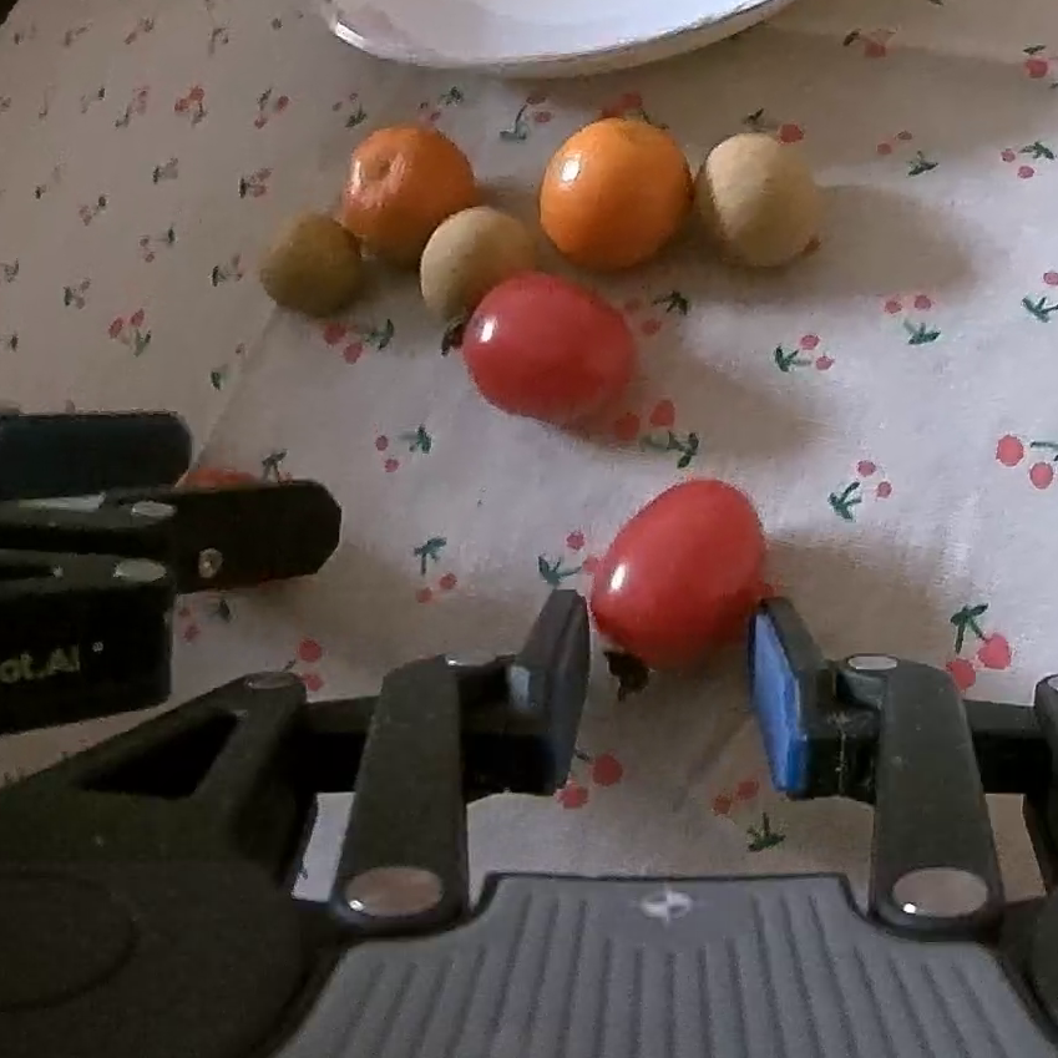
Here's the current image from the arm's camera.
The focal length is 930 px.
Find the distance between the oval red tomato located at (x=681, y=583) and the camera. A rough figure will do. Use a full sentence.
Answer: The range from the camera to the oval red tomato located at (x=681, y=583) is 14 cm.
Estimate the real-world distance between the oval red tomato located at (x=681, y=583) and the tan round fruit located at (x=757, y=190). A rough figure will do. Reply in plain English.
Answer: Straight-line distance, the oval red tomato located at (x=681, y=583) to the tan round fruit located at (x=757, y=190): 9 cm.
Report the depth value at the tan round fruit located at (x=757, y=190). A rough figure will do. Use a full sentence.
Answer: The distance between the lens and the tan round fruit located at (x=757, y=190) is 19 cm.
